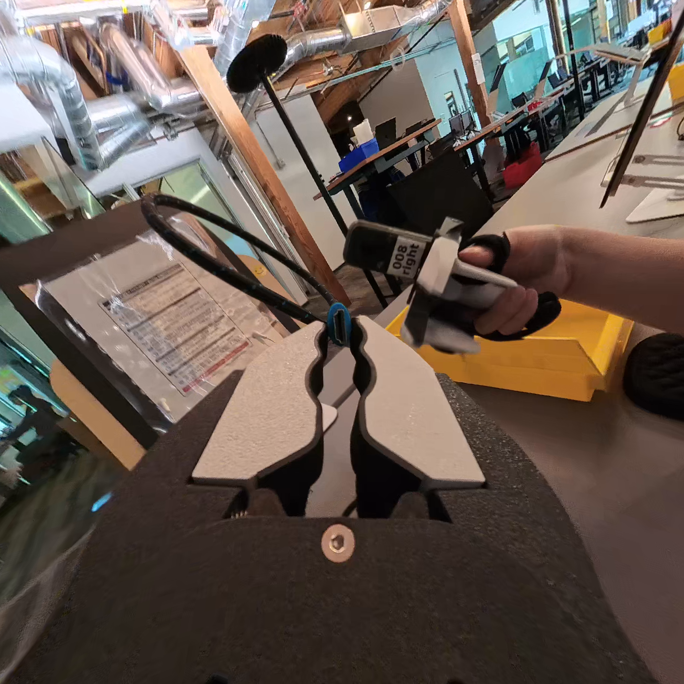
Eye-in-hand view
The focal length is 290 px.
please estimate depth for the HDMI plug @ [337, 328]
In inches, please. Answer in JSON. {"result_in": 5.0}
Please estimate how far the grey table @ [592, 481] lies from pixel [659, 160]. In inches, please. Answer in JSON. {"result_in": 33.5}
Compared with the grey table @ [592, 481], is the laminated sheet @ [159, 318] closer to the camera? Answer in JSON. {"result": false}
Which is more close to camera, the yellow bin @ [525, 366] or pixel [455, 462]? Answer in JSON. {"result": "pixel [455, 462]"}
